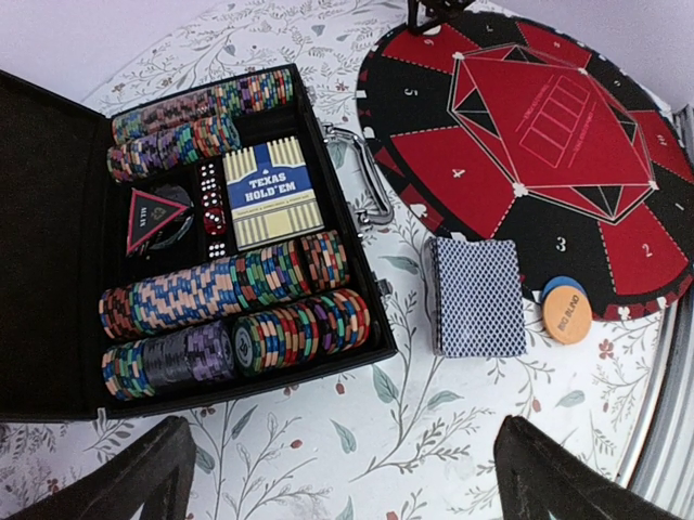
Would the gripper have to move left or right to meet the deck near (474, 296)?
Looks like right.
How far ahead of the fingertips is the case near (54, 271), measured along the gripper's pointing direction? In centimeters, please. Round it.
It's 13cm.
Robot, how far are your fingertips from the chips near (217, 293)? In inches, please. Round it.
It's 6in.
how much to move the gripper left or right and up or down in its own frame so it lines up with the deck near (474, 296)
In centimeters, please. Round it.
Aligning the claw with the deck near (474, 296) in the gripper's frame takes 9cm to the right and 4cm down.
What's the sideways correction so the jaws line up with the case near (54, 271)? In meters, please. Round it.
0.22m to the left to line up with the case near (54, 271).
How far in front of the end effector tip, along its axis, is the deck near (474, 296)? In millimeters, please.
That'd be 147mm.
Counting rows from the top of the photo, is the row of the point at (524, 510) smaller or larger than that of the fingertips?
The row number is larger for the point at (524, 510).
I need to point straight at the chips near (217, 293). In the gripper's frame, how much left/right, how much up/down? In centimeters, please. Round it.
The in-plane displacement from the gripper axis to the chips near (217, 293) amounts to 8cm to the left and 3cm down.
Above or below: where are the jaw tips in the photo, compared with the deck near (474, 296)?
In the photo, the jaw tips are below the deck near (474, 296).
